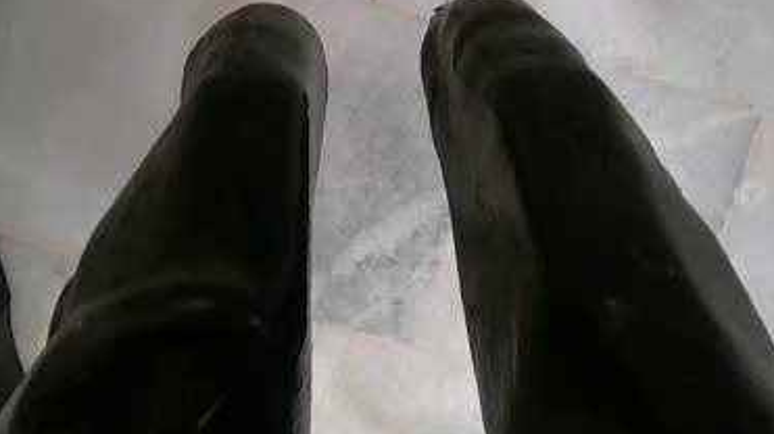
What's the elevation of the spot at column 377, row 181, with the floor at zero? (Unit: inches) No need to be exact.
0
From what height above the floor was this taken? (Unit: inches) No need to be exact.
26
